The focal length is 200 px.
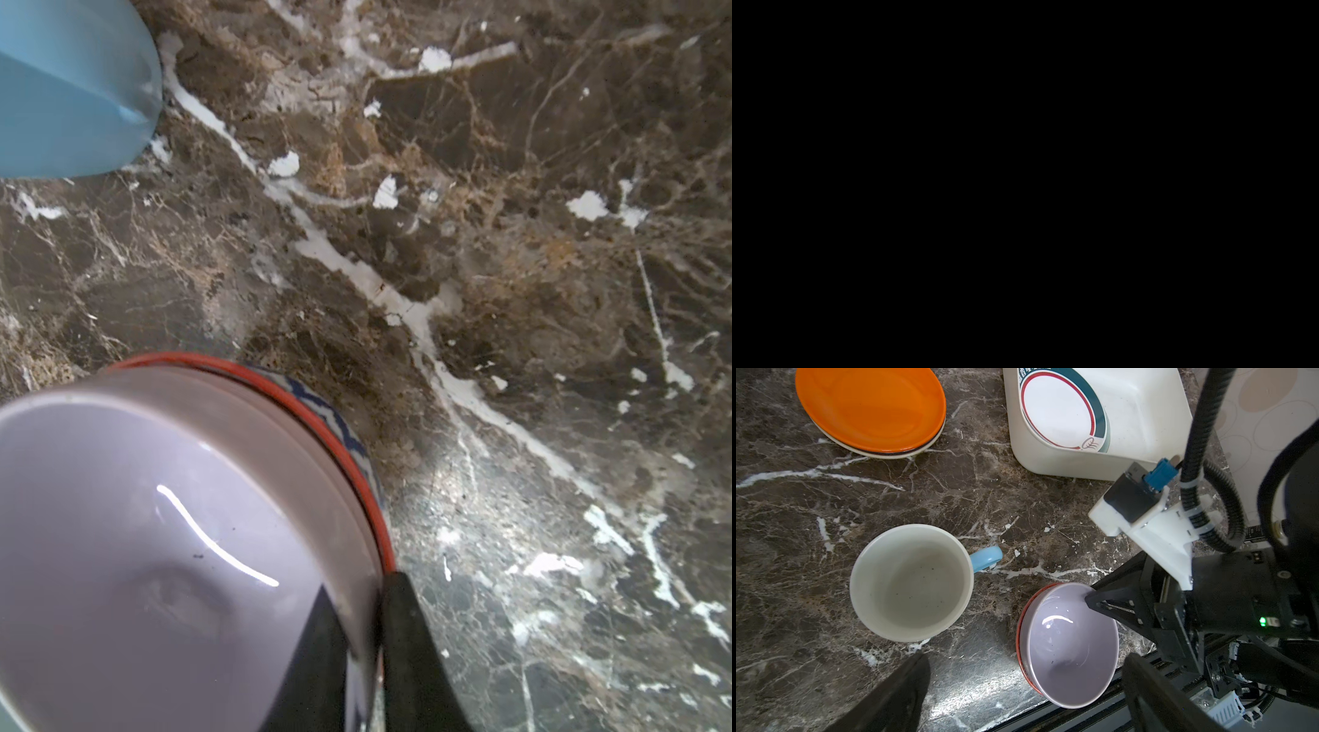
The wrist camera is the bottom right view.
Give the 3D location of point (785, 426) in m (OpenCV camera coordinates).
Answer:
(-0.272, -0.132, 0.232)

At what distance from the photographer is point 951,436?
0.30 meters

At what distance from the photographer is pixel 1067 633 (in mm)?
266

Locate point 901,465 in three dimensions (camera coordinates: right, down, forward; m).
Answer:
(-0.161, -0.104, 0.268)

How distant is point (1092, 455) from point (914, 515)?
25.1 centimetres

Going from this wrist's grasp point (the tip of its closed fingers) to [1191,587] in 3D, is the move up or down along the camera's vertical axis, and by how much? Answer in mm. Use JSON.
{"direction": "up", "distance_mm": 25}

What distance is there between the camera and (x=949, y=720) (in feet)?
0.75

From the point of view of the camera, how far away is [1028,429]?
255 mm

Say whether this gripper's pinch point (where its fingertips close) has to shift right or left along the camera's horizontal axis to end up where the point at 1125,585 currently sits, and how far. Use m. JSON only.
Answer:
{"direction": "right", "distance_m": 0.093}

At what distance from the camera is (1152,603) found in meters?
0.17

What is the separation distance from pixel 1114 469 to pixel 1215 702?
1.403ft

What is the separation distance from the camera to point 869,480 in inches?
9.88

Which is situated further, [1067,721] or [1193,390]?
[1193,390]

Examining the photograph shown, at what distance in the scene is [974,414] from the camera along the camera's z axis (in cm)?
31.9

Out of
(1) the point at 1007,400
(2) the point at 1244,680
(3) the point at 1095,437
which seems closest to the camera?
(1) the point at 1007,400

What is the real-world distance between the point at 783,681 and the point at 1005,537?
10.28 inches

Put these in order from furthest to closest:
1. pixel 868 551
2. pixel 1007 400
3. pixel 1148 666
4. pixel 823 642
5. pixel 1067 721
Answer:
pixel 1007 400, pixel 1067 721, pixel 823 642, pixel 868 551, pixel 1148 666

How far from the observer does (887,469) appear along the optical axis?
26.0 cm

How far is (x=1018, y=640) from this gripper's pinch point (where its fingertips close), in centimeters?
14.3

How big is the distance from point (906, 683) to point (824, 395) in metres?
0.32

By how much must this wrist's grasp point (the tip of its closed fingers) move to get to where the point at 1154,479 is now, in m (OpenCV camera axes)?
(0.093, -0.098, 0.050)

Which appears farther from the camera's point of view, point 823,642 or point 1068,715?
point 1068,715

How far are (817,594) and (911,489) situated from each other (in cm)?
14.6

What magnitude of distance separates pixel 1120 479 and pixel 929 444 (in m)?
0.24

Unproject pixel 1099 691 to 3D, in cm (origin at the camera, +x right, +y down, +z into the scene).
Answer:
(7.9, 14.1, 21.7)

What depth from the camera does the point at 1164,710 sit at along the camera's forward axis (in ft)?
0.22

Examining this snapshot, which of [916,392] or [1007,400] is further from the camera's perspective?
[1007,400]
